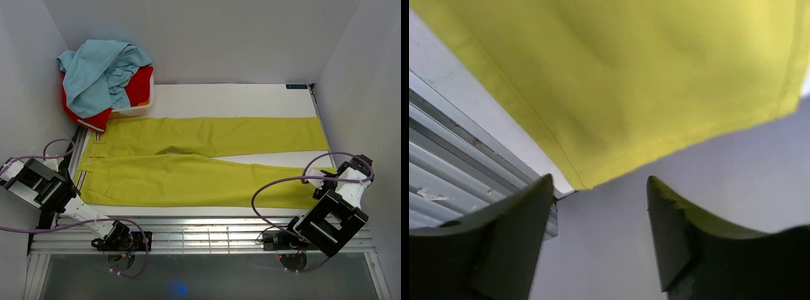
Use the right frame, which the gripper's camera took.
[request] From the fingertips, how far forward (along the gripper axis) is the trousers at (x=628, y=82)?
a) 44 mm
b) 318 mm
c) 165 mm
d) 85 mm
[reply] a)
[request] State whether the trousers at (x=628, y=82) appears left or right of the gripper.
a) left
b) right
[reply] b)
